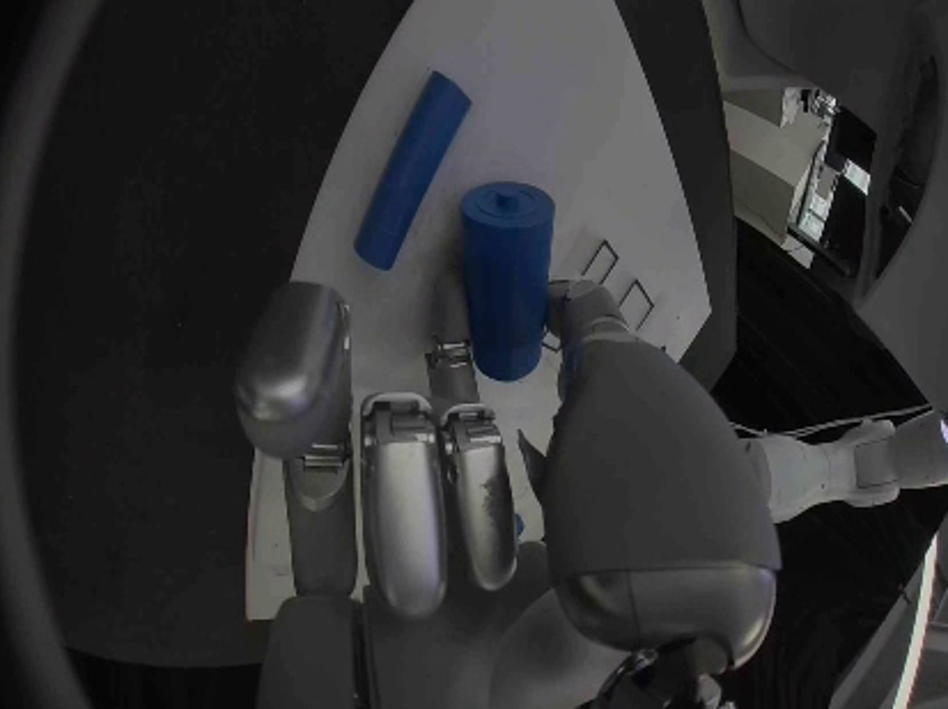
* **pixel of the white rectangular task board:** (529,24)
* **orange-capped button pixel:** Not in this picture.
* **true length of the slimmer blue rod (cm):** 5.0
